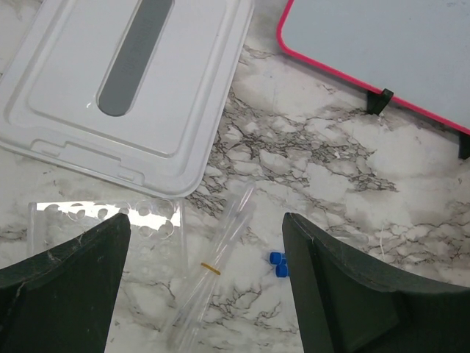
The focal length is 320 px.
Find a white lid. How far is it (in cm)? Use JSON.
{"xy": [106, 102], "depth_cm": 32.0}
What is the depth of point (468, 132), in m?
0.405
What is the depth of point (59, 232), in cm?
29.8
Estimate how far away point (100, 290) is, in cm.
11.0
